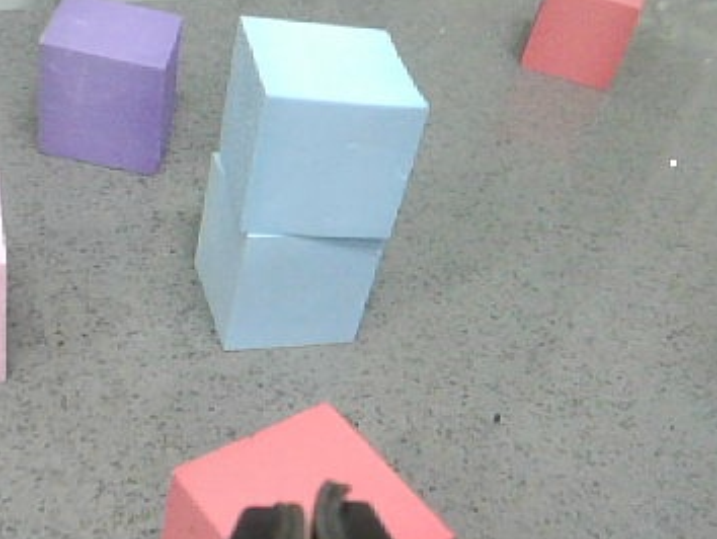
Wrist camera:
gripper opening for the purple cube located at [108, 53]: 6.3 cm
